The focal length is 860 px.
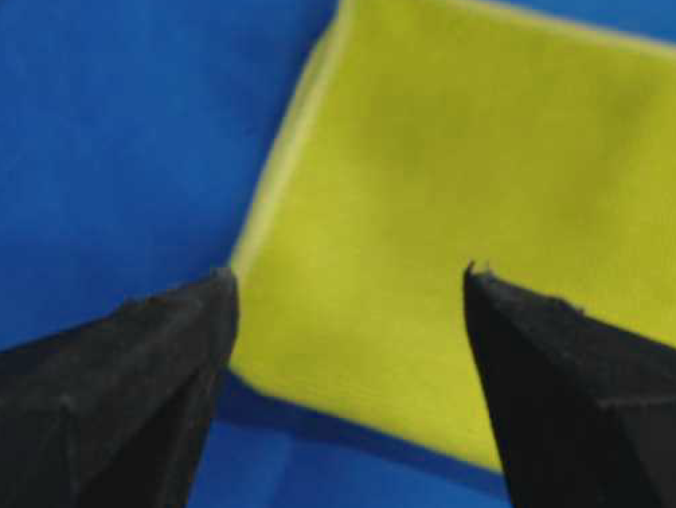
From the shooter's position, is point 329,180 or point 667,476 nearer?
point 667,476

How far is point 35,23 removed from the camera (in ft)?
0.96

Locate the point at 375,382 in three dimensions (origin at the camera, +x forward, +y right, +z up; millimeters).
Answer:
(226, 10, -34)

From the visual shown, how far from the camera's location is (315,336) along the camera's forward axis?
0.763 feet

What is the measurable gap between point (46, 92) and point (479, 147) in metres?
0.14

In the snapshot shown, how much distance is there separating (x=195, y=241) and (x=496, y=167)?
9.1 centimetres

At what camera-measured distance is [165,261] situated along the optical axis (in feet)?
0.81

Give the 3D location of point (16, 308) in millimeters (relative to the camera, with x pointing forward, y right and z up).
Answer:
(244, -92, -16)

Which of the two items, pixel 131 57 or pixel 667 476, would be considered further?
pixel 131 57

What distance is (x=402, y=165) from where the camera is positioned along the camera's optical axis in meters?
0.25

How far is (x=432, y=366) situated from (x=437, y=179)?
0.06 meters

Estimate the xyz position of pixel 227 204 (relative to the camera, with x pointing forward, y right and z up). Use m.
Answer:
(0.254, -0.033, 0.015)

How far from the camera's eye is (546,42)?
26.8cm

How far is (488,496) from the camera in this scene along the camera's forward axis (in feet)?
0.70

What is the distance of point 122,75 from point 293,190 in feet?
0.24

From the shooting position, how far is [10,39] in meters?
0.29

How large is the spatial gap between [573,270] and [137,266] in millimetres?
123

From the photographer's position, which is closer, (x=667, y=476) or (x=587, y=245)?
(x=667, y=476)

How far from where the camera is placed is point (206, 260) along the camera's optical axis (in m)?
0.25

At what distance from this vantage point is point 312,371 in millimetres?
228

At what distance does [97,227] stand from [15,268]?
26mm
